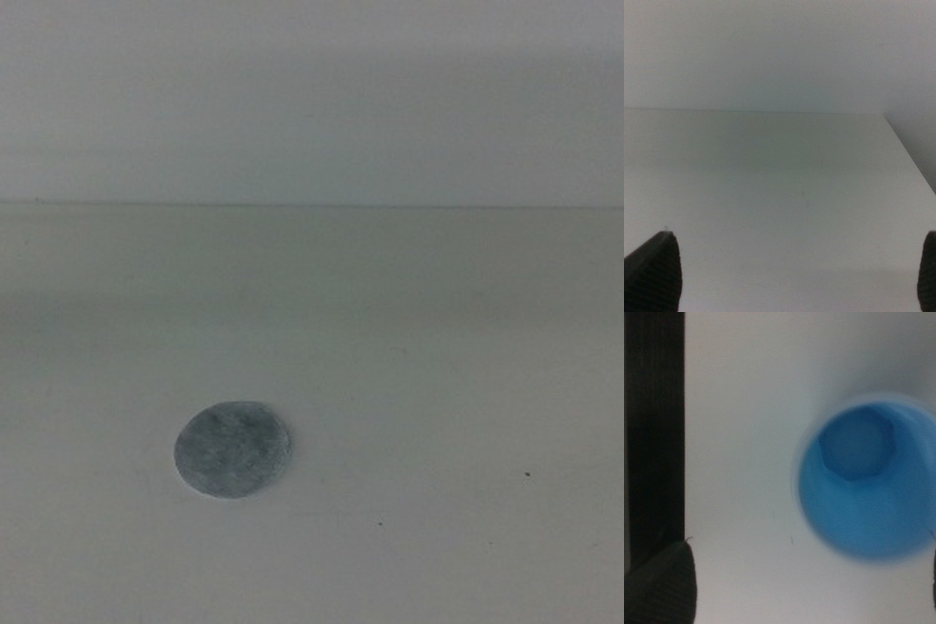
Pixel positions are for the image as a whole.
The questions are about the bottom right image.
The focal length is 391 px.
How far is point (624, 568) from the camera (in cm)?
25.2
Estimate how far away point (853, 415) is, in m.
0.226
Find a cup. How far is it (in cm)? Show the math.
Position in the image: (883, 476)
Opposite edges: (825, 423), (933, 531)
Size in the image = √((933 − 825)² + (531 − 423)²) = 153 px
Actual size ≈ 8.5 cm
Depth = focal length × actual size ÷ size in the image = 391 × 8.5 ÷ 153 = 21.7 cm
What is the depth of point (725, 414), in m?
0.227
